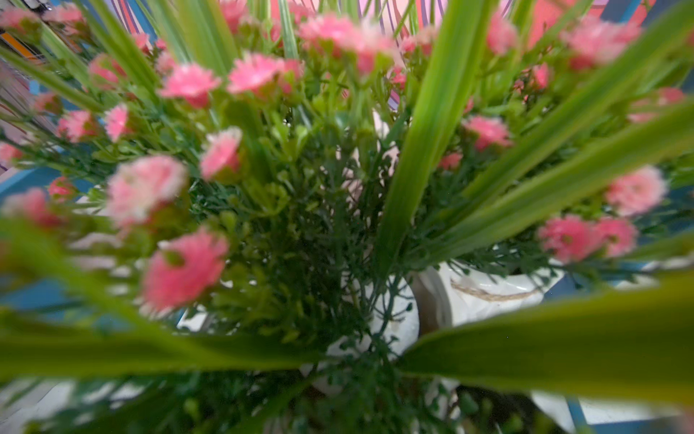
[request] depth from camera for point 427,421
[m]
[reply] Depth: 0.072 m.
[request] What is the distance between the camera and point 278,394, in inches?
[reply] Approximately 3.2 in.
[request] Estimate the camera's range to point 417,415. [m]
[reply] The camera is 0.072 m from point 417,415.
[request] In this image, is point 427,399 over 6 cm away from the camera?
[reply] yes
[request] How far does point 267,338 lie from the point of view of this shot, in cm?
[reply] I'd say 7.5 cm.
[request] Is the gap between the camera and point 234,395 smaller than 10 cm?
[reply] yes
